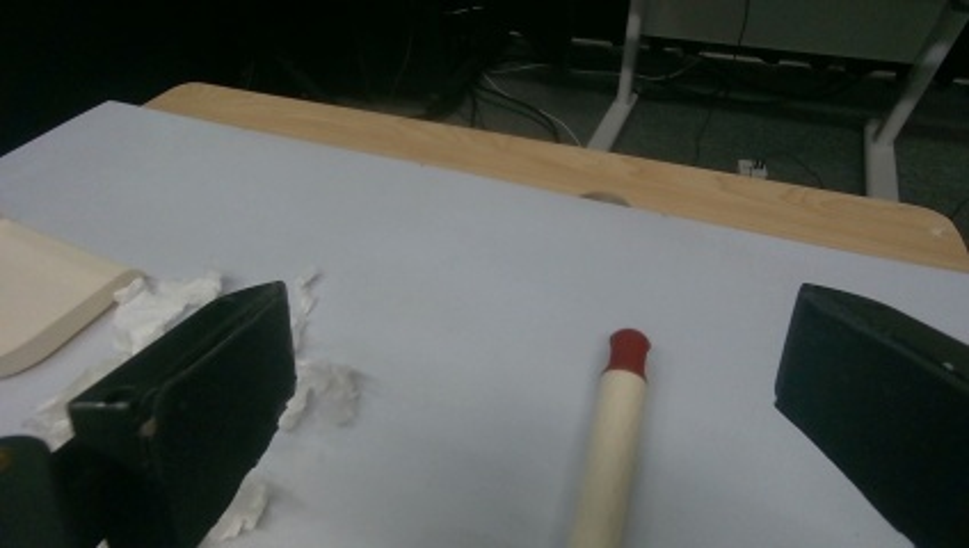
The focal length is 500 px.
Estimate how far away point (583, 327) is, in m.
0.293
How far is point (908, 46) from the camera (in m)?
1.291
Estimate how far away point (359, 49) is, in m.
1.559
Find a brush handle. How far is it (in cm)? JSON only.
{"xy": [613, 446], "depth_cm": 22.8}
